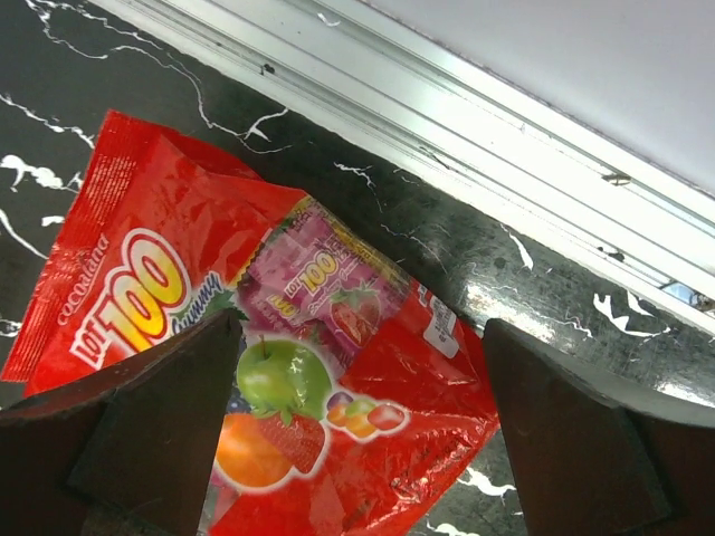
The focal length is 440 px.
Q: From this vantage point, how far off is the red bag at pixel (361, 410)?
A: 151 mm
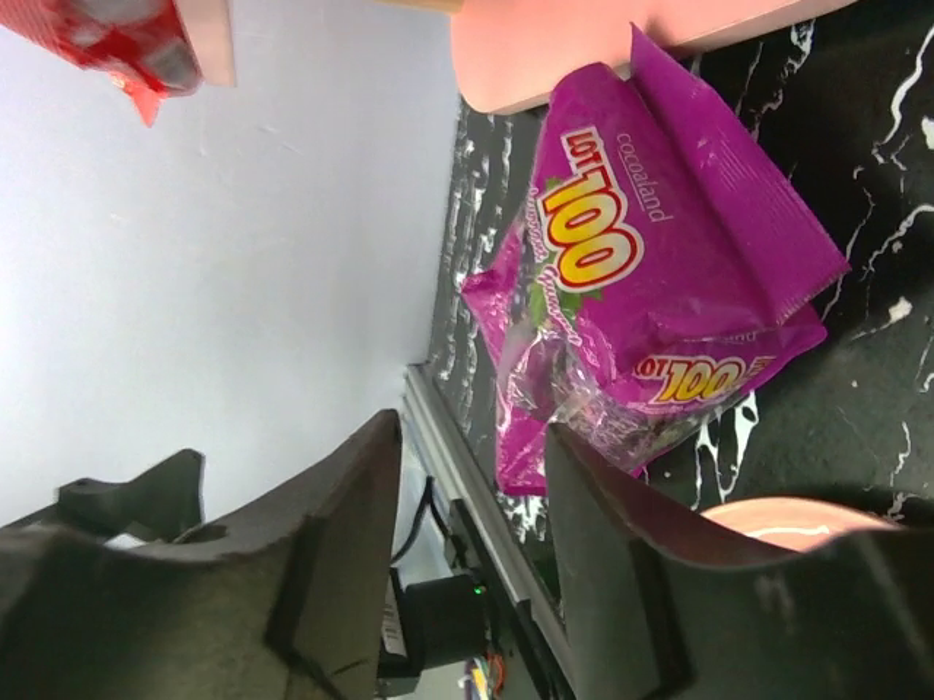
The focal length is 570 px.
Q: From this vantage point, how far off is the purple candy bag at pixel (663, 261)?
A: 175 mm
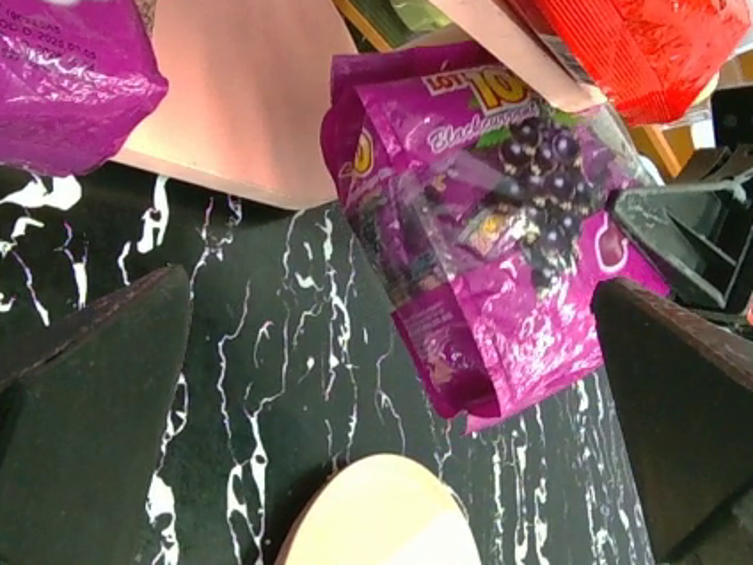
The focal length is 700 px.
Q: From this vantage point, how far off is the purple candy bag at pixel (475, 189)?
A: 302 mm
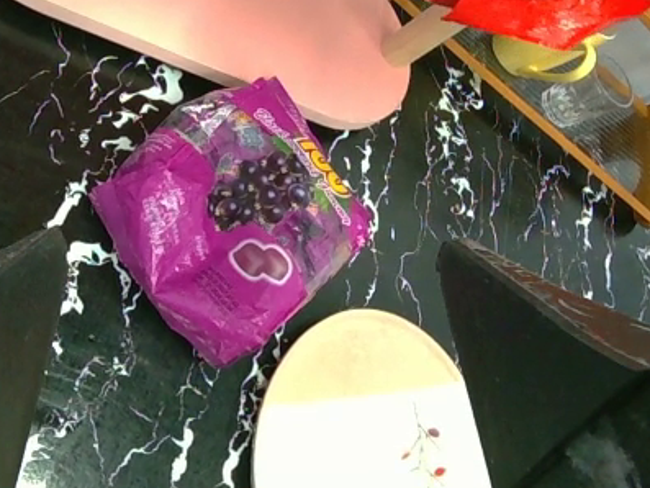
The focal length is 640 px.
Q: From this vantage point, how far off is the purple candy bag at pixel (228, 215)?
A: 387 mm
